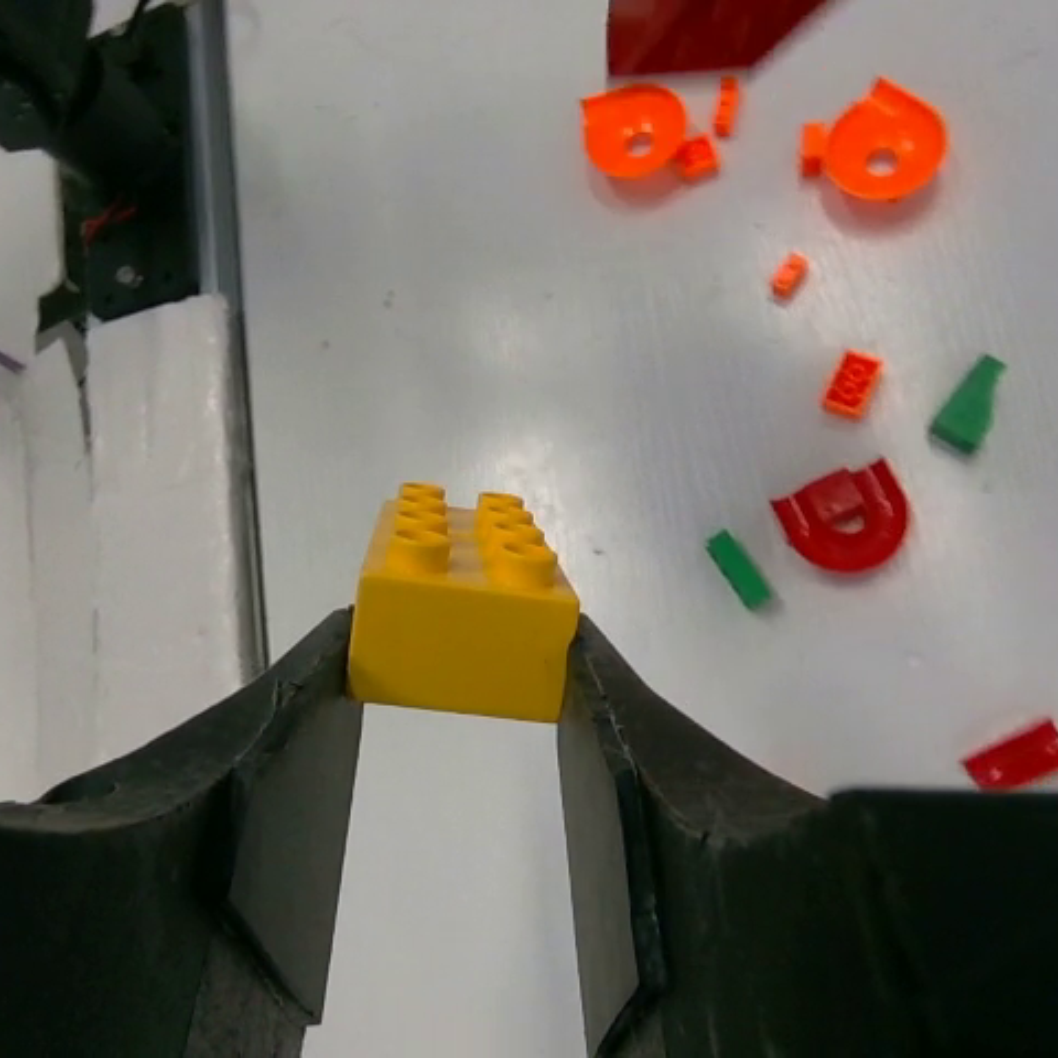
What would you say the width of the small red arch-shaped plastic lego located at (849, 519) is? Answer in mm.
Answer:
46 millimetres
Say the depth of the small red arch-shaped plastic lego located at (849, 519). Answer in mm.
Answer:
336 millimetres
